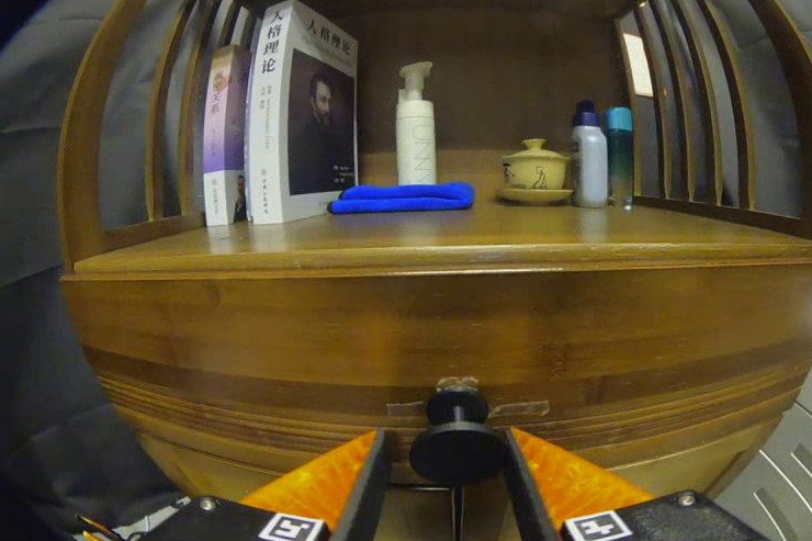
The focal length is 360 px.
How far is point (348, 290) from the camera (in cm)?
14.6
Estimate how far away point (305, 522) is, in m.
0.063
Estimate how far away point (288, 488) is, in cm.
8.7
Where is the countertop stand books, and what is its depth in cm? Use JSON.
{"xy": [285, 120], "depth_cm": 26.3}
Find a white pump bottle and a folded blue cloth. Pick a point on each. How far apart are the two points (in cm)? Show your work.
White pump bottle: at (414, 132), depth ~ 35.6 cm
Folded blue cloth: at (403, 196), depth ~ 33.3 cm
Offset in the image plane ~ 9.3 cm
Depth offset = 35.6 - 33.3 = 2.3 cm
Straight-line distance = sqrt(offset in the image plane**2 + depth offset**2) = sqrt(9.3**2 + 2.3**2) = 9.6 cm
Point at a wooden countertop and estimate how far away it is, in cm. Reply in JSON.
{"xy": [631, 239], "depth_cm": 15.2}
